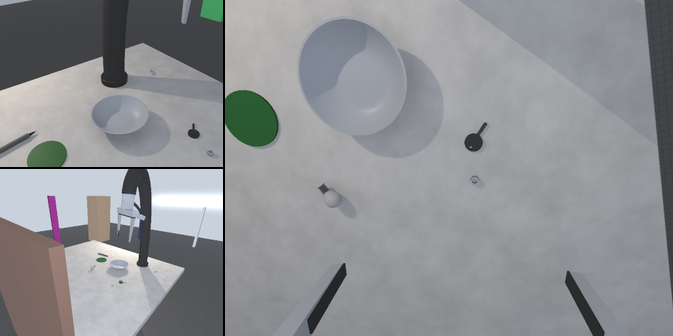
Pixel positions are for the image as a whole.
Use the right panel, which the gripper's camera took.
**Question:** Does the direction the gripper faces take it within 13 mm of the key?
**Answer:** no

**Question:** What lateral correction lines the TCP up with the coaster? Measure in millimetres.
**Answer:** left: 319 mm

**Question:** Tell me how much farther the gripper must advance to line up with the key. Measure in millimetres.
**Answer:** approximately 272 mm

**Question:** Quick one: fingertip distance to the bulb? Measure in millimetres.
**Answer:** approximately 346 mm

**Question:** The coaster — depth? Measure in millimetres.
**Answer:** approximately 401 mm

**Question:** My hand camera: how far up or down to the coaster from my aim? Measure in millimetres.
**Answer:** up: 35 mm

